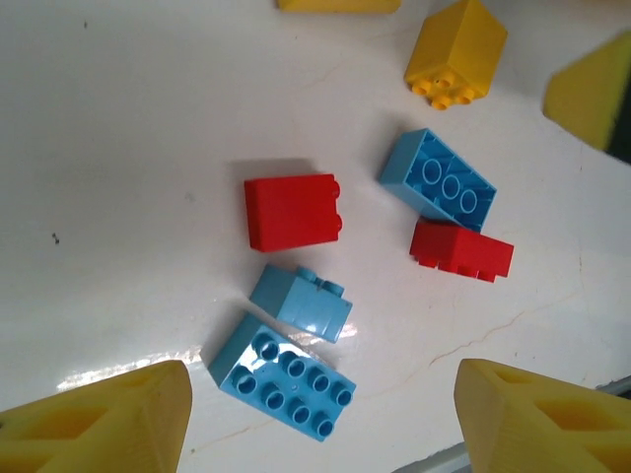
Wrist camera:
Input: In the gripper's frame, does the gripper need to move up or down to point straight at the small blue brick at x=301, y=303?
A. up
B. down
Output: B
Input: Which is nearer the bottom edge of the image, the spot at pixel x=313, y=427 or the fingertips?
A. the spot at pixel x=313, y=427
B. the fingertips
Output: A
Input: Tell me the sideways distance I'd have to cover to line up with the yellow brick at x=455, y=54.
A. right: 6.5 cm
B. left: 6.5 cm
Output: A
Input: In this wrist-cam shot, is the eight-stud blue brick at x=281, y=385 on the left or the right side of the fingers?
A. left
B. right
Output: A
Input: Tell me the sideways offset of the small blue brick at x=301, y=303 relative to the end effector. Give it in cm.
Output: Left: 0.8 cm
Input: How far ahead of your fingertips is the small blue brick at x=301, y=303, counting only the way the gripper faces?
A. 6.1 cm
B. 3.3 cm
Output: A
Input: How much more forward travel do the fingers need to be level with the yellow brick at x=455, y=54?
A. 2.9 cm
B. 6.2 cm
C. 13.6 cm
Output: C
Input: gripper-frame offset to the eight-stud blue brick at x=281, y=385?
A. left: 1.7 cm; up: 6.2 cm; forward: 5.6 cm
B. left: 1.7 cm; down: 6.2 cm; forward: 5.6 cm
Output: B
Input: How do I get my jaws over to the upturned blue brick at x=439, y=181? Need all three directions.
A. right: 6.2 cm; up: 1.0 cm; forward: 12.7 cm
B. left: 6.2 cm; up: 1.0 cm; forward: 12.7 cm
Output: A
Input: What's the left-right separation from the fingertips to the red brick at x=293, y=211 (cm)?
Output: Left: 1.2 cm
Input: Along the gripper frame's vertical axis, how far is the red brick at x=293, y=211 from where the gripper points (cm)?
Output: Up: 0.8 cm
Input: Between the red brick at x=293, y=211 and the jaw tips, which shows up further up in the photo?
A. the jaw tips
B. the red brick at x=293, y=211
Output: B
